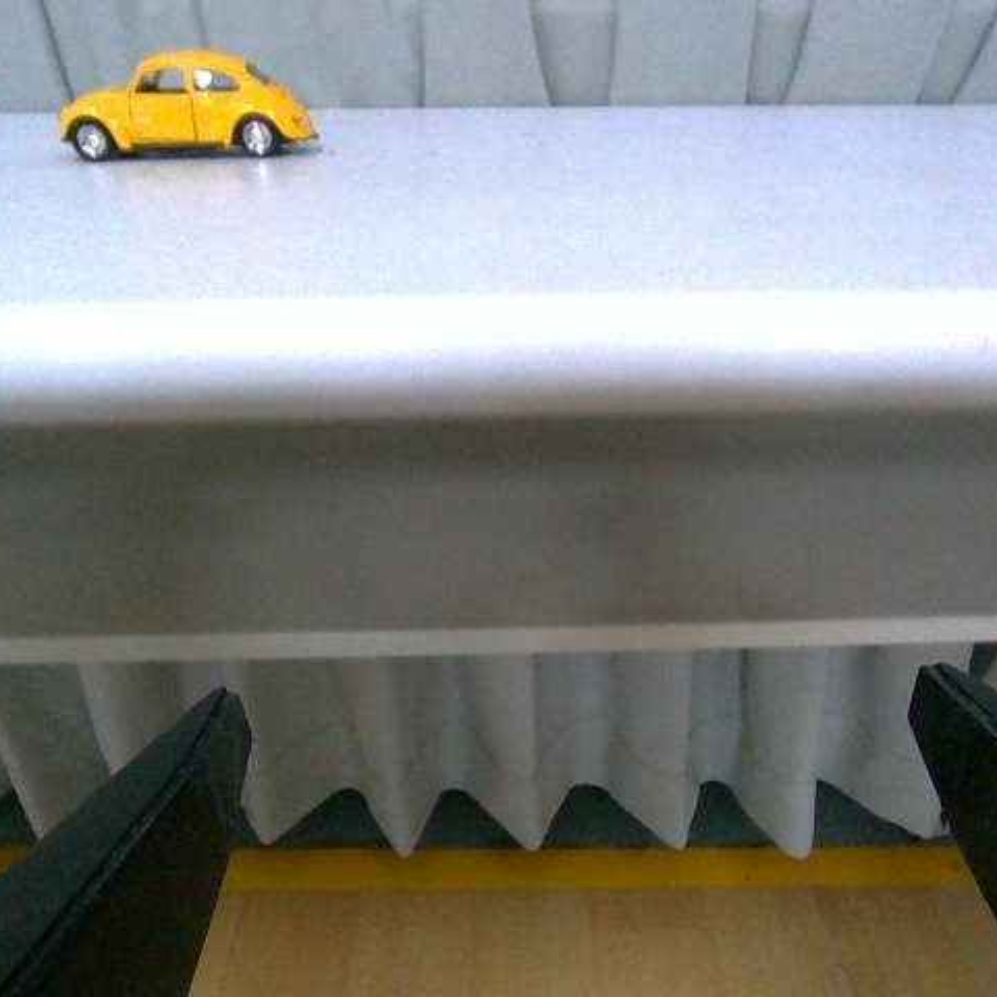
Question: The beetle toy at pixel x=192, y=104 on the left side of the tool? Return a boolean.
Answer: true

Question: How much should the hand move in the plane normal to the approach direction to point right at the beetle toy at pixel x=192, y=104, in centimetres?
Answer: 13.9 cm to the left / 4.2 cm up

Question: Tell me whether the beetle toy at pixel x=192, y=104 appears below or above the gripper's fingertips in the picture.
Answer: above

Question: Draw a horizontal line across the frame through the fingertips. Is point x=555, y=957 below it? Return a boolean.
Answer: true

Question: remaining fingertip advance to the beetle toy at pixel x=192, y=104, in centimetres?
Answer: 34.0 cm

